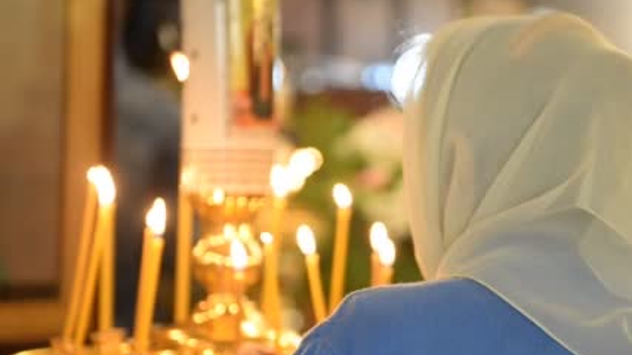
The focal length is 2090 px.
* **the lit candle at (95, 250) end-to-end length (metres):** 0.17
